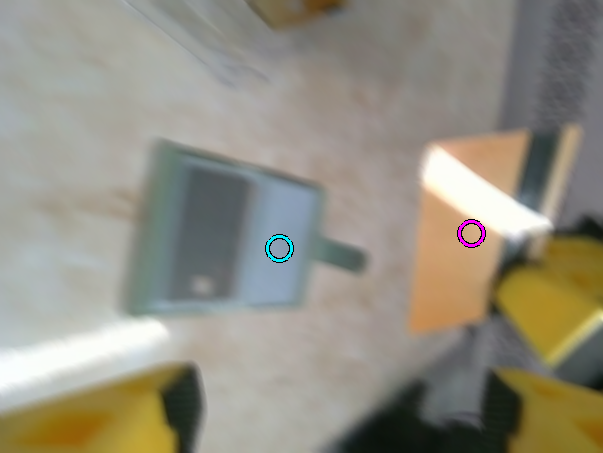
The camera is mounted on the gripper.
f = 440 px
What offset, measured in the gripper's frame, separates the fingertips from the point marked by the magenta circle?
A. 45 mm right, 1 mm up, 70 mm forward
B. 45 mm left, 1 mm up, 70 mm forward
A
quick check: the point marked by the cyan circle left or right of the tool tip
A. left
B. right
A
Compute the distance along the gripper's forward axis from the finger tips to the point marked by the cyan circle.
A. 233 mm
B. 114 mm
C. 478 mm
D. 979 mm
A
